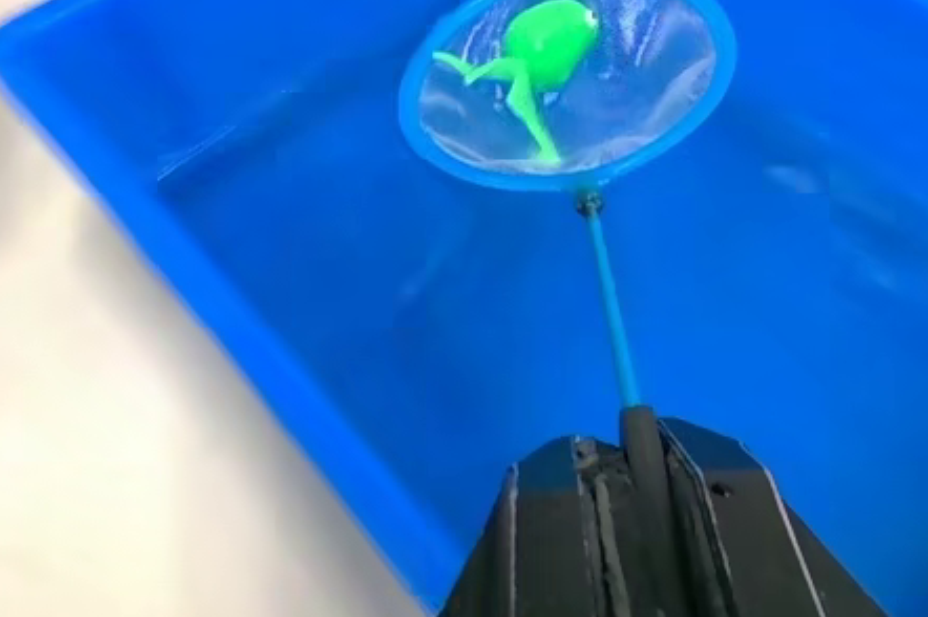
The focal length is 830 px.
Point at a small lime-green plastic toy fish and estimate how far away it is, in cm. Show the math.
Pixel: (553, 34)
Opposite edges: (506, 99), (592, 10)
Apparent span = sqrt((592 - 506)^2 + (99 - 10)^2) = 124 px
Actual span ≈ 2.8 cm
Depth = focal length * actual span / apparent span = 830 * 2.8 / 124 = 18.7 cm
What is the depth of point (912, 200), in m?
0.226
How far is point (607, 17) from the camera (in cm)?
18.7
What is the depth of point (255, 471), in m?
0.225
